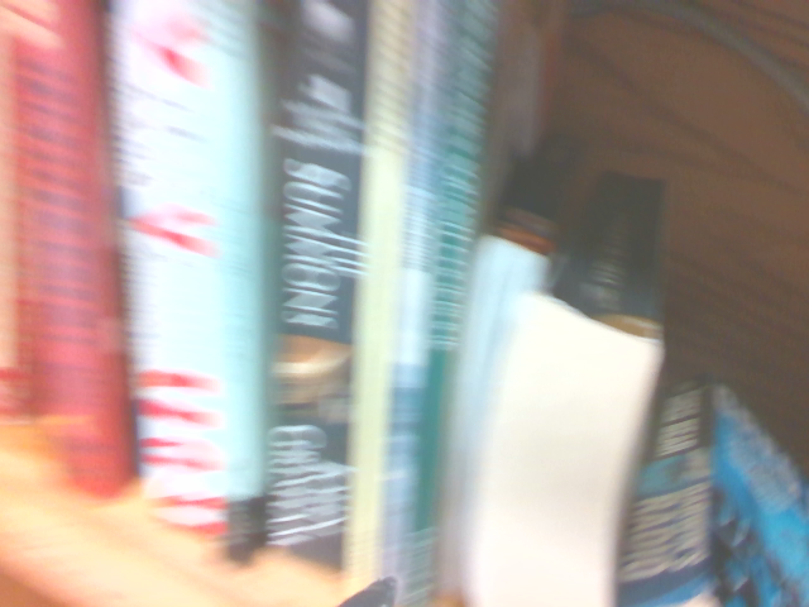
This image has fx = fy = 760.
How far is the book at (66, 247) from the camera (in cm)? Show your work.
Real size ~ 2.6 cm
Edges: (29, 250), (114, 244)
Size in the image = sqrt((114 - 29)**2 + (250 - 244)**2) = 85 px
Depth = focal length * real size / size in the image = 760 * 2.6 / 85 = 23.2 cm
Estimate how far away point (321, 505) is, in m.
0.251
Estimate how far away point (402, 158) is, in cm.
20.0
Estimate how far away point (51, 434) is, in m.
0.259
